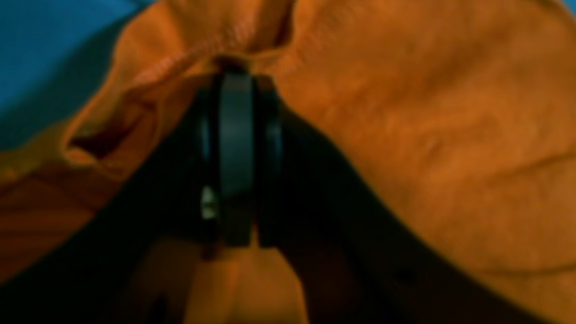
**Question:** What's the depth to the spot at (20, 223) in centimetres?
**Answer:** Roughly 10.0cm from the viewpoint.

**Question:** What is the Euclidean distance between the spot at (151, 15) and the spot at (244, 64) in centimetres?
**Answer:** They're about 2.8cm apart.

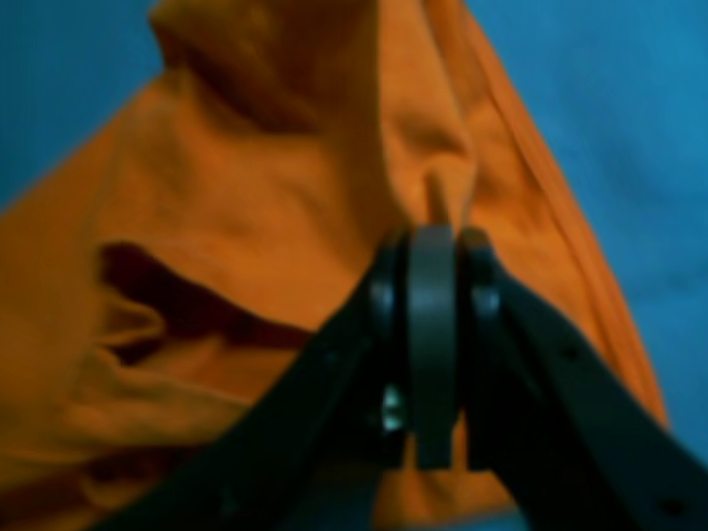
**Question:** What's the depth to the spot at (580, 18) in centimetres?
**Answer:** Roughly 18.1cm from the viewpoint.

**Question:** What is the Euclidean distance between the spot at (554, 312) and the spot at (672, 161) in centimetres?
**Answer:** They're about 11.2cm apart.

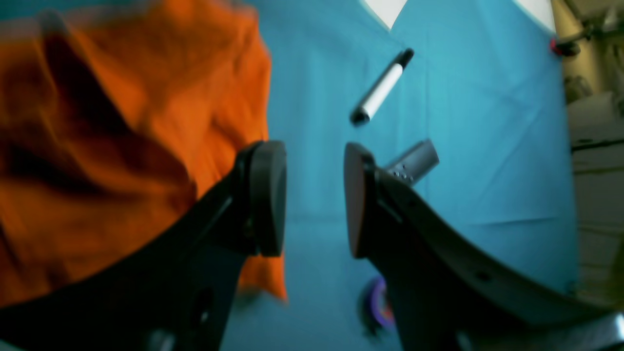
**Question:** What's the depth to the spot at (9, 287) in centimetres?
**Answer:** Roughly 16.5cm from the viewpoint.

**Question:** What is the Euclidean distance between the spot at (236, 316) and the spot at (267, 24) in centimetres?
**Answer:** They're about 28.2cm apart.

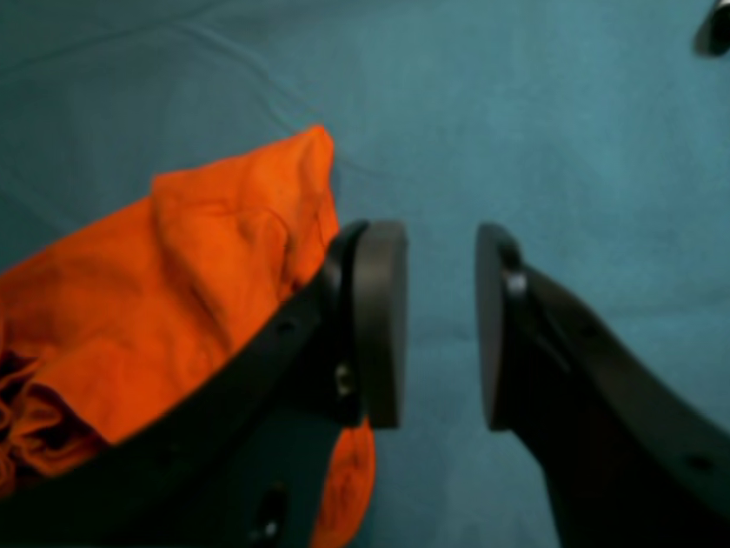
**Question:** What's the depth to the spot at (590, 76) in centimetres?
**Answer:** Roughly 22.2cm from the viewpoint.

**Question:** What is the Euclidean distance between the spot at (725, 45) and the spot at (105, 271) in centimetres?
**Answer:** They're about 33.4cm apart.

